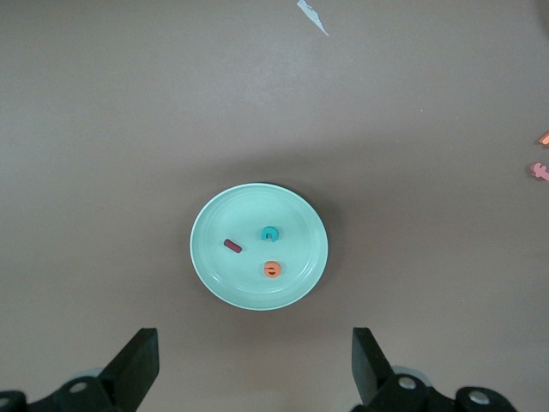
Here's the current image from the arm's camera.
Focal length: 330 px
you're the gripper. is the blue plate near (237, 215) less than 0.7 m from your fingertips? yes
